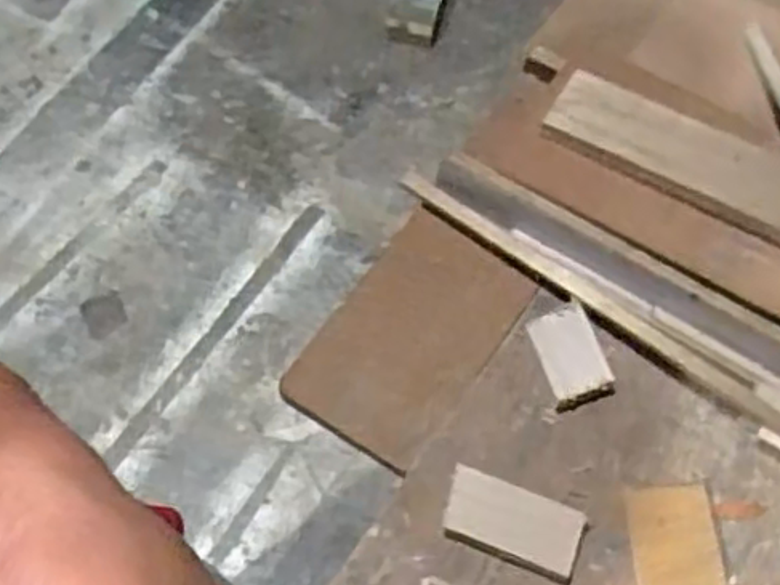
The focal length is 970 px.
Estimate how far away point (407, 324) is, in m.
0.798
